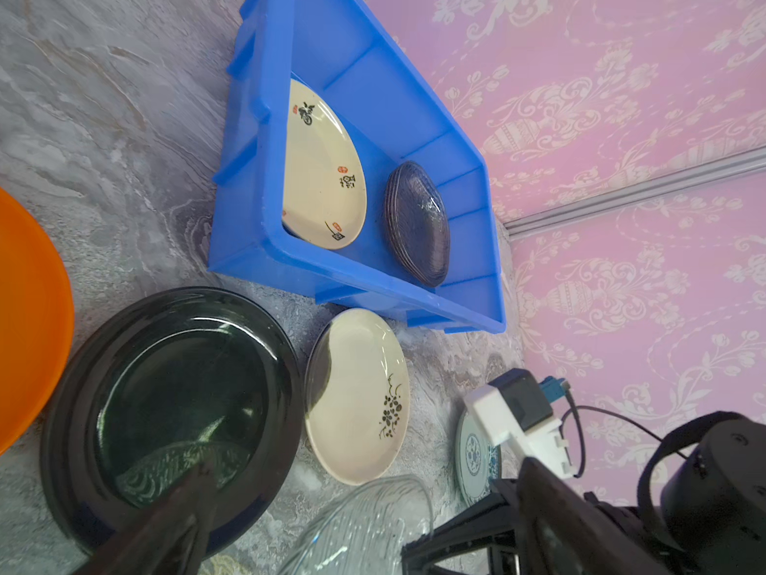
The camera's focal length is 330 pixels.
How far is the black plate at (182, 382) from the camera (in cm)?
19.1
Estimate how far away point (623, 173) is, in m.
0.72
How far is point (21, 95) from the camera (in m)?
0.18
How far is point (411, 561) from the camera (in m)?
0.22
